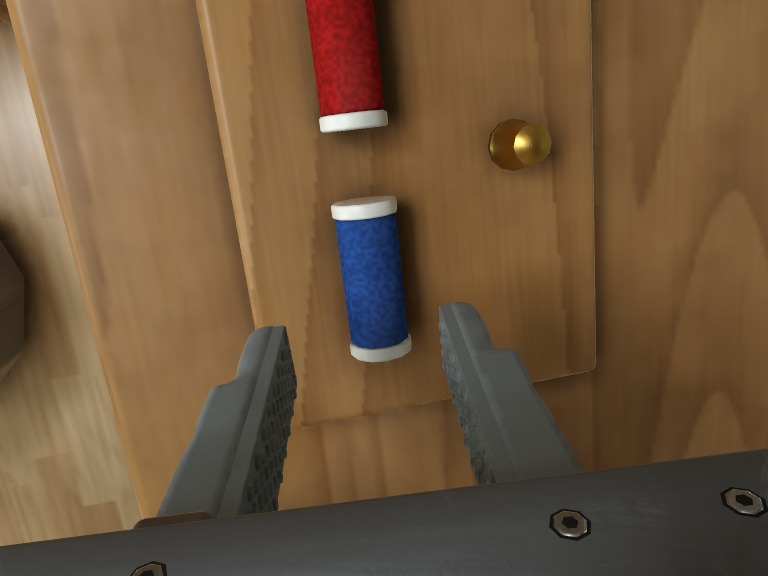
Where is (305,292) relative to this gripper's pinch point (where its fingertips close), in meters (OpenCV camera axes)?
(-0.024, -0.015, 0.048)

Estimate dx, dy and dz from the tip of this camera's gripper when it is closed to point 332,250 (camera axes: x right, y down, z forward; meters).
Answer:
(-0.014, -0.030, 0.046)

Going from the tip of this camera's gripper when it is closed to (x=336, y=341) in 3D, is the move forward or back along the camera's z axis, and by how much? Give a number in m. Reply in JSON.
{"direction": "forward", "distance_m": 0.055}

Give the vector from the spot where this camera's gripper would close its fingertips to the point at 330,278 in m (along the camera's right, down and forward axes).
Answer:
(-0.015, -0.020, 0.049)

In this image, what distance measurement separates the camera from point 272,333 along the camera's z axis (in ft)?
0.506

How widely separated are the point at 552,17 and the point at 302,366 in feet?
0.519

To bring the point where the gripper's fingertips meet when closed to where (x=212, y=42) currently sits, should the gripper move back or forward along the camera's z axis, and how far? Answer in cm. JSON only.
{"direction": "forward", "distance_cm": 2.2}

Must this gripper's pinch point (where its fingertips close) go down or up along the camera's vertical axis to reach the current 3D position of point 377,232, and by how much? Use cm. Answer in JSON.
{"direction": "up", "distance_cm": 3.5}

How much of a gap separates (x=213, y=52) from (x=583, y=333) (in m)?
0.178

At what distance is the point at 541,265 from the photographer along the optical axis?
22.7cm

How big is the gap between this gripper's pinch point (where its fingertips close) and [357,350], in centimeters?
4.0

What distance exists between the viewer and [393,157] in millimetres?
205

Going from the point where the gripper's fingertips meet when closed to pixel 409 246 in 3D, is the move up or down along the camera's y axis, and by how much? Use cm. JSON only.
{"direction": "up", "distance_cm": 3.2}

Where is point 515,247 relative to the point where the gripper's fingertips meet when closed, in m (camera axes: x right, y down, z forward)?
(0.057, -0.032, 0.060)

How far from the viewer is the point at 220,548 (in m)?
0.070

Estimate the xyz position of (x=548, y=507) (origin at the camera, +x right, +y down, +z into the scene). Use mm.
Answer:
(20, 27, 70)

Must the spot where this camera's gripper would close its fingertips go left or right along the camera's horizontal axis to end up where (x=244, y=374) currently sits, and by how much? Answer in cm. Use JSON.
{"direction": "left", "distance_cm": 2.8}

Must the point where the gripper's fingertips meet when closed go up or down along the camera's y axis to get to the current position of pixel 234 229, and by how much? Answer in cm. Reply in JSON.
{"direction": "up", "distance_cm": 3.8}

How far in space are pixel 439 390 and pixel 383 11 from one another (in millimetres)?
143

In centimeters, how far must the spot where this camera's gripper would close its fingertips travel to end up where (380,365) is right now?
6.3
